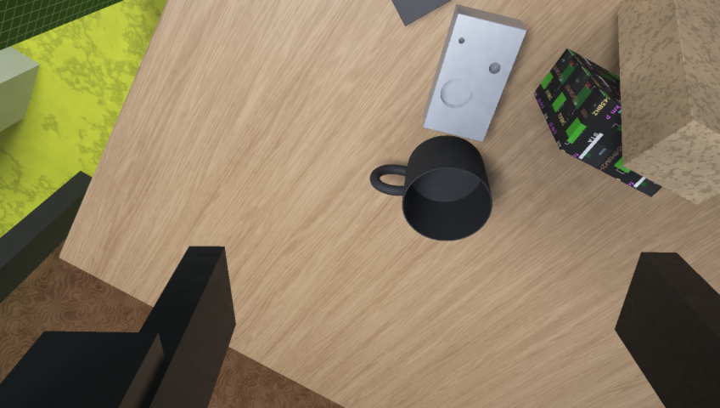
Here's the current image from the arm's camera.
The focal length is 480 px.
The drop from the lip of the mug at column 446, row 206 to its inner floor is 6.5 cm.
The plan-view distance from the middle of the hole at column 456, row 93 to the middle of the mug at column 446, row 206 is 9.7 cm.
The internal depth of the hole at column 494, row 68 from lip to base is 1.6 cm.
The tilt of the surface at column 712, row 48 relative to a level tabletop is 68 deg.
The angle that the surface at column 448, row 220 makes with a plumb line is 2 deg.
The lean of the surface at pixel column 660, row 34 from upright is 0 deg.
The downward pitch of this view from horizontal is 55 deg.
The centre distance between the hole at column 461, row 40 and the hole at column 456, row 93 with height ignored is 4.6 cm.
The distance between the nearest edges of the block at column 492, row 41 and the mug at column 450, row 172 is 1.4 cm.
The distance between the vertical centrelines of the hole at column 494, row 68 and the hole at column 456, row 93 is 3.8 cm.
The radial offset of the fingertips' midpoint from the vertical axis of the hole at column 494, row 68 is 8.0 cm.
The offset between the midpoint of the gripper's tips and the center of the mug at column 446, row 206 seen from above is 17.8 cm.
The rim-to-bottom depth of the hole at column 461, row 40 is 1.0 cm.
